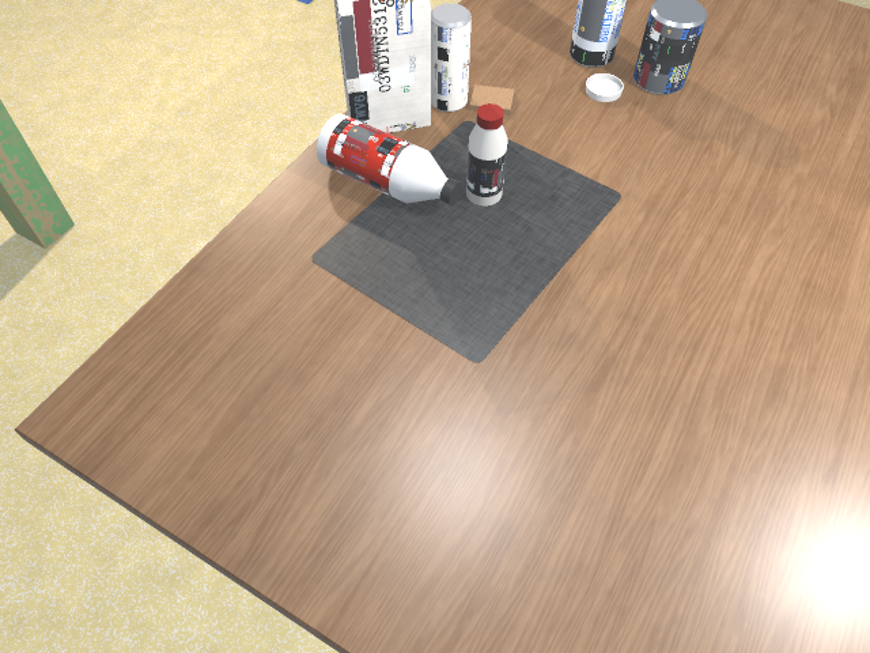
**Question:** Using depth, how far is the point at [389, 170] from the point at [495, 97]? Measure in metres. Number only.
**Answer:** 0.247

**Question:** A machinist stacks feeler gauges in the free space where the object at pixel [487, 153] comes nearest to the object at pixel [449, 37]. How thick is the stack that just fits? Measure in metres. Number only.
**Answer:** 0.138

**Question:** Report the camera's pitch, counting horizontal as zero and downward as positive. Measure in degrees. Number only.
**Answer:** 55

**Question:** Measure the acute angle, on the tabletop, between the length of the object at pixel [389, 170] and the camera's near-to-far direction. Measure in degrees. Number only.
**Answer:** 58

